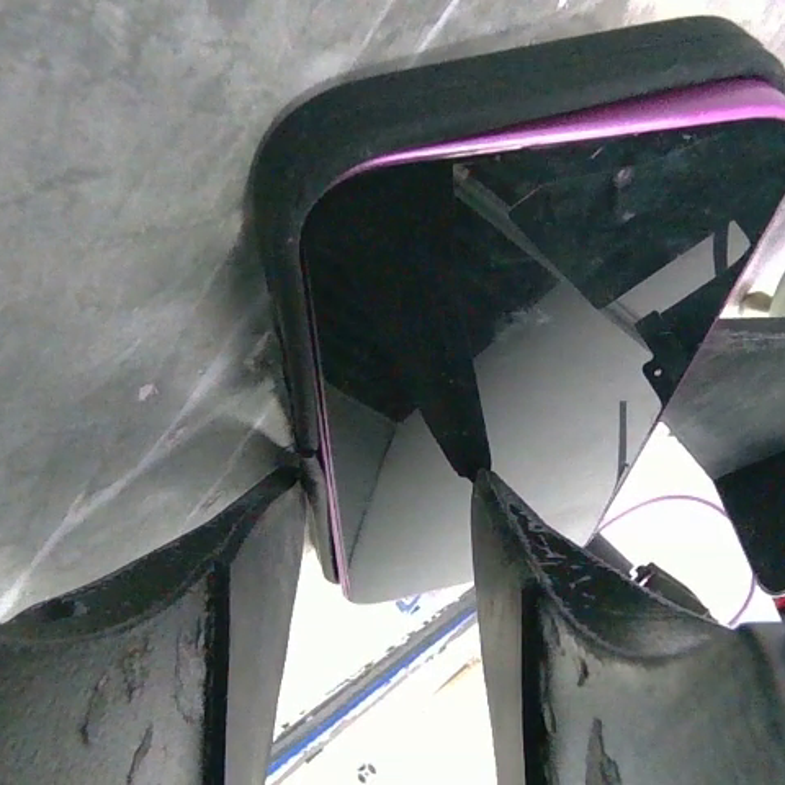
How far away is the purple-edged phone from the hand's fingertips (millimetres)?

Around 66mm.

